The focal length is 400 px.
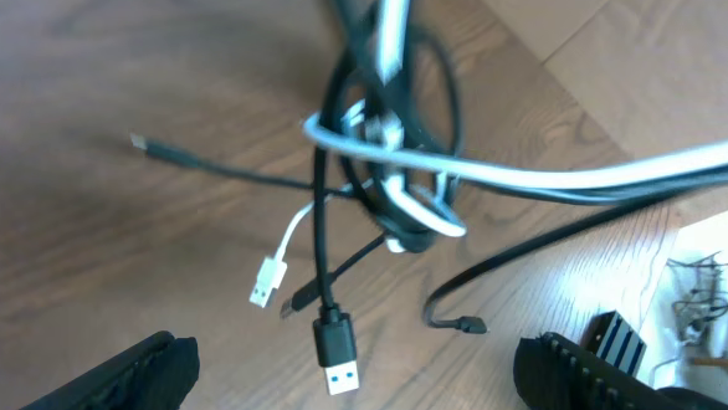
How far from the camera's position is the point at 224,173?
1.325 feet

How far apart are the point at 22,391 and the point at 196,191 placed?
7.71 inches

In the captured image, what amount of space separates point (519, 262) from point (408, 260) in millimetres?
170

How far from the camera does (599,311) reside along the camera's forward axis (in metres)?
0.547

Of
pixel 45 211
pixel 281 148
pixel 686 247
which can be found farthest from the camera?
pixel 686 247

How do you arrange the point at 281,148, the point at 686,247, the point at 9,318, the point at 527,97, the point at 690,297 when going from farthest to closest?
the point at 686,247 → the point at 690,297 → the point at 527,97 → the point at 281,148 → the point at 9,318

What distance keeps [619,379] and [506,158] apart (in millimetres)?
570

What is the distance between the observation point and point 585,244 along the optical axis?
59.8cm

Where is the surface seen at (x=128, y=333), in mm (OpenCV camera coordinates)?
(-184, 101, 309)

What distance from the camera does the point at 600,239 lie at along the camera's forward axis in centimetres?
61.7

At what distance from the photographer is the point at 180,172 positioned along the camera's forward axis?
0.385 m

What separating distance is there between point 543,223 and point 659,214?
12.20 inches

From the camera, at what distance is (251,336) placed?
0.347 metres

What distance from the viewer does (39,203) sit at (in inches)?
12.70

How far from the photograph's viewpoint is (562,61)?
0.765 meters

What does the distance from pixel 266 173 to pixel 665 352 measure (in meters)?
2.305

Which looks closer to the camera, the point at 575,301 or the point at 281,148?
the point at 281,148

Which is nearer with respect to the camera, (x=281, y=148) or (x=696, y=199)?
(x=281, y=148)

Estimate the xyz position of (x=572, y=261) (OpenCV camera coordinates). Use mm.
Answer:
(293, 80, 567)

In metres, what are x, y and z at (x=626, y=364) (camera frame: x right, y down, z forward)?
(0.324, 0.197, 0.494)

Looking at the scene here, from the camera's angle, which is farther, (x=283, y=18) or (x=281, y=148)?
(x=283, y=18)

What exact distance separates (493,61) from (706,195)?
44.5cm

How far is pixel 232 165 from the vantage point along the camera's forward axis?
1.349ft
